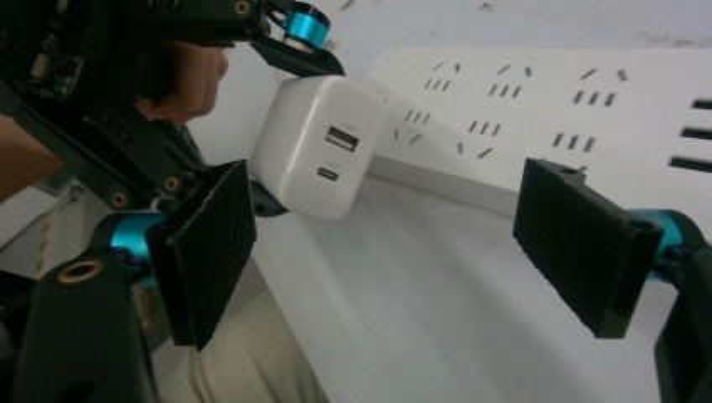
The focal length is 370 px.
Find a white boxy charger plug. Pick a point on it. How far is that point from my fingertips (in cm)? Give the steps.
Where the fingertips would meet: at (384, 222), depth ≈ 11.2 cm
White boxy charger plug: at (318, 140), depth ≈ 12.0 cm
Forward = object depth − fingertip depth = 12.0 − 11.2 = 0.8 cm
Right of the fingertips ≈ -2.1 cm
Down from the fingertips ≈ -2.6 cm
Distance = √(forward² + right² + down²) = √(0.8² + (-2.1)² + (-2.6)²) = 3.4 cm
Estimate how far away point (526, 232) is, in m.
0.107
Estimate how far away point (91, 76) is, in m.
0.138
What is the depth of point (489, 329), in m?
0.166
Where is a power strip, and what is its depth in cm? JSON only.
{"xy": [602, 111], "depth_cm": 16.0}
